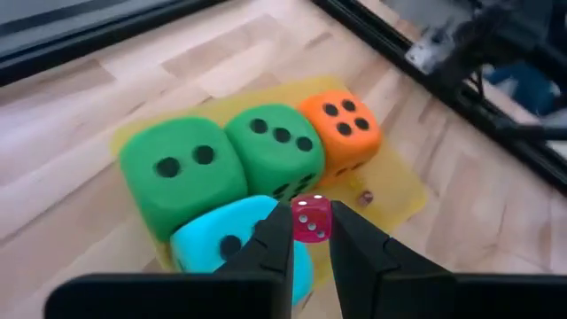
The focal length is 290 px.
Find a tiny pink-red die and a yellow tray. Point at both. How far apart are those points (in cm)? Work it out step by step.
Tiny pink-red die: pixel (312, 213), depth ~ 9.7 cm
Yellow tray: pixel (384, 176), depth ~ 38.0 cm
Offset in the image plane ~ 12.2 cm
Depth offset = 38.0 - 9.7 = 28.3 cm
Straight-line distance = sqrt(offset in the image plane**2 + depth offset**2) = sqrt(12.2**2 + 28.3**2) = 30.8 cm
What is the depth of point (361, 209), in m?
0.341
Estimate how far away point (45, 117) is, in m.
0.276
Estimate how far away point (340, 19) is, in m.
0.537
